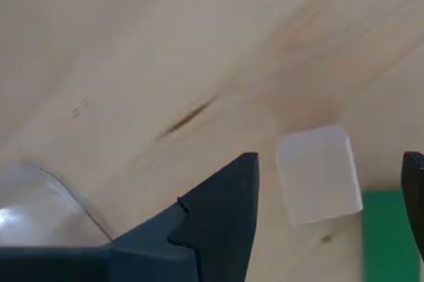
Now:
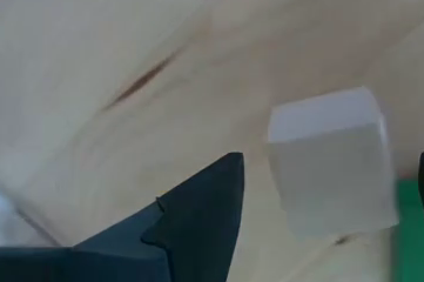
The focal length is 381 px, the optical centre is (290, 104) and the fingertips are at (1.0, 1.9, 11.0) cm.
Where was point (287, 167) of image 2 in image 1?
[286, 172]
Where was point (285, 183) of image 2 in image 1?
[285, 184]
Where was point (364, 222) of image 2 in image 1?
[338, 208]
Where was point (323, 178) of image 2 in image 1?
[310, 180]
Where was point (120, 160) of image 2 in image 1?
[167, 175]
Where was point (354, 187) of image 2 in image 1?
[330, 187]
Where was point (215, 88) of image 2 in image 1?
[238, 123]
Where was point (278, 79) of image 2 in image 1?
[280, 117]
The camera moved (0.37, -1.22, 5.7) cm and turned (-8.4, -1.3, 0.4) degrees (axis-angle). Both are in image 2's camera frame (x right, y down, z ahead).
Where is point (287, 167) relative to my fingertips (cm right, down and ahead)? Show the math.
In image 1: (286, 172)
Lens distortion: small
Corrected for the turn = (286, 172) rotated by (8.4, 1.3, -0.4) degrees = (295, 115)
Shift in y = 115 - 167 = -52 px
Pixels from centre = 115 - 104 = 11 px
Depth = (focal length · move down - pixels from centre · move ahead) / shift = (381 · (-1.22) - 11 · 5.7) / (-52) = (-464.82 - 62.7) / (-52) = -527.52 / (-52) = 10.1 cm
Right of the camera = (x - centre x) · depth / focal length = (287 - 290) · 10.1 / 381 = -0.1 cm
Down from the camera = (y - centre y) · depth / focal length = (167 - 104) · 10.1 / 381 = 1.7 cm
From the fingertips = (right, down, depth) - fingertips = (-0.1, 1.7, 10.1) - (1.0, 1.9, 11.0) = (-1.1, -0.2, -0.9) cm
Would the fingertips close on that exact spot? yes
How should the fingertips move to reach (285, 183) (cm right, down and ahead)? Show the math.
In image 1: (285, 184)
Lens distortion: small
Corrected for the turn = (285, 184) rotated by (8.4, 1.3, -0.4) degrees = (294, 127)
Shift in y = 127 - 183 = -56 px
Pixels from centre = 127 - 104 = 23 px
Depth = (focal length · move down - pixels from centre · move ahead) / shift = (381 · (-1.22) - 23 · 5.7) / (-56) = (-464.82 - 131.1) / (-56) = -595.92 / (-56) = 10.6 cm
Right of the camera = (x - centre x) · depth / focal length = (285 - 290) · 10.6 / 381 = -0.1 cm
Down from the camera = (y - centre y) · depth / focal length = (183 - 104) · 10.6 / 381 = 2.2 cm
From the fingertips = (right, down, depth) - fingertips = (-0.1, 2.2, 10.6) - (1.0, 1.9, 11.0) = (-1.1, 0.3, -0.4) cm
Would the fingertips close on that exact spot? yes
